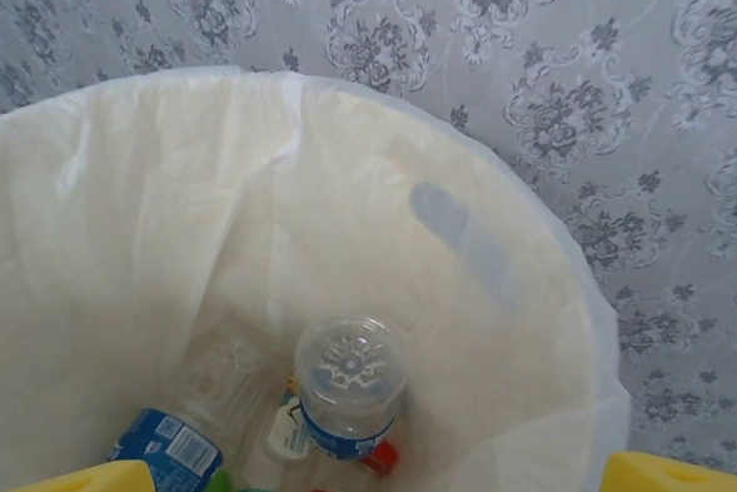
What horizontal direction in the frame should the liner be shifted so that it lines up with the gripper?
Right
From the camera's view, to reach the liner, which way must the blue label travel horizontally?
Left
If the robot picked up the liner, which way would it have to carry it in the image to reach the blue label, down or up?
Down
